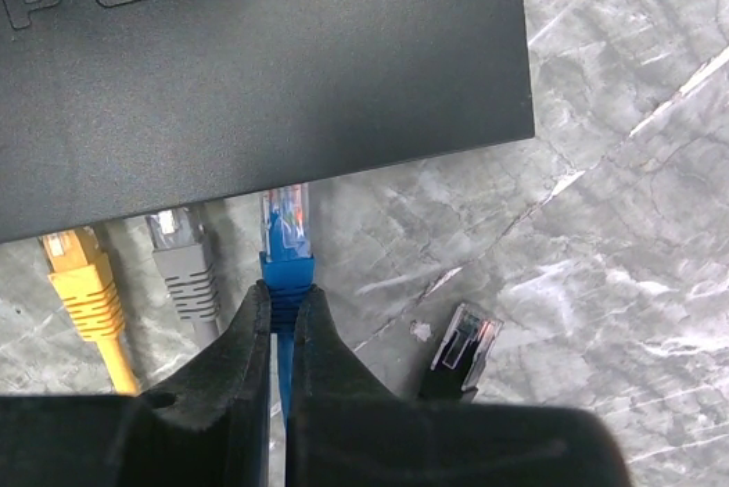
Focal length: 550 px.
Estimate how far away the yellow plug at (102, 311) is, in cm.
14.0
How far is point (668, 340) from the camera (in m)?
0.16
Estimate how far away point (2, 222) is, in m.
0.13
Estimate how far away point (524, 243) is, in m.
0.15
